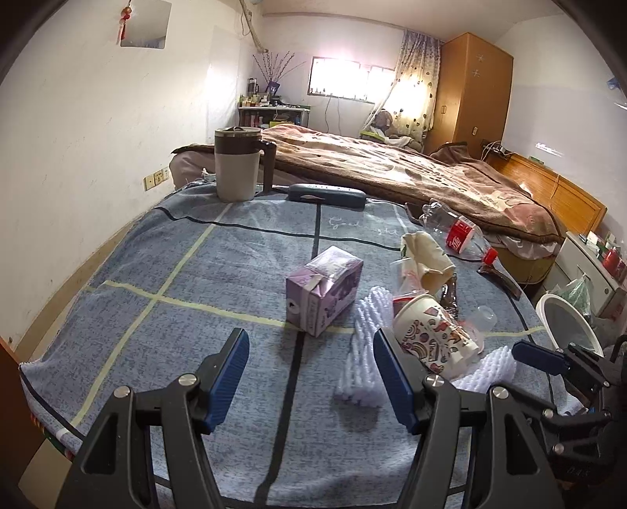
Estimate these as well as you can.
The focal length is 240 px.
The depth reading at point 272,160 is 0.371 metres.
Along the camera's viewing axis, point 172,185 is 1.451 metres out.
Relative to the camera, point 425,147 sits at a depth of 2.335 metres.
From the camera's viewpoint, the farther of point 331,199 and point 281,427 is point 331,199.
